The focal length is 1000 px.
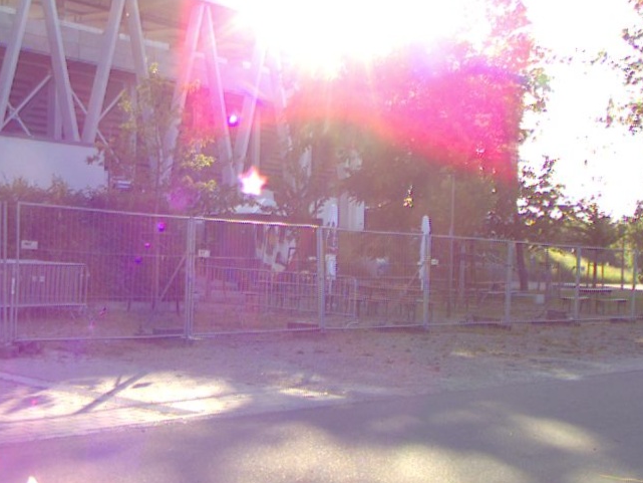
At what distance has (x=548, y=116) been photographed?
52993mm

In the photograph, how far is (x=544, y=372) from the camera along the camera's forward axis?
1430cm

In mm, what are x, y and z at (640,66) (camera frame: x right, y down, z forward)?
(12741, -6866, 45287)

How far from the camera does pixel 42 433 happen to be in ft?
24.2

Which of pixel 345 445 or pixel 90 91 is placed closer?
pixel 345 445

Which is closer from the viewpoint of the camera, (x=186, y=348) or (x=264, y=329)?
(x=186, y=348)

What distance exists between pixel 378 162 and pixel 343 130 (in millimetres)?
8211

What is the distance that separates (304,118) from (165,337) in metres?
31.9

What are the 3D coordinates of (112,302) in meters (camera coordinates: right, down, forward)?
(-4.65, 1.32, 21.92)

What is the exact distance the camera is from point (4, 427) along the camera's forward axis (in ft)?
24.8

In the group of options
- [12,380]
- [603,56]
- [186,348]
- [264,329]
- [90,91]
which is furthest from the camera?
[90,91]

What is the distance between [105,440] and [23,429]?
2.47 ft

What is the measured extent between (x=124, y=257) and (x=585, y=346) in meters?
10.0

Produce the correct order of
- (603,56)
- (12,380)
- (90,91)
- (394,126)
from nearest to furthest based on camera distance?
(12,380)
(394,126)
(603,56)
(90,91)

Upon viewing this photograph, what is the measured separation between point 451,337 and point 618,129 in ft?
95.6

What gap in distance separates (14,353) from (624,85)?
39.5 metres

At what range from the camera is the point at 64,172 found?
75.4ft

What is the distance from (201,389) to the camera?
10387mm

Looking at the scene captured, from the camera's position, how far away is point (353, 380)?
38.7 feet

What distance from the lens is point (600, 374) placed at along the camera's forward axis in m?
14.3

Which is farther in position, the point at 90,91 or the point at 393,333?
the point at 90,91

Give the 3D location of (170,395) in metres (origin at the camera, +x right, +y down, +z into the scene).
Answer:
(-1.51, 1.48, 9.81)

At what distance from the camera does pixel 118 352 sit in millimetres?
13334
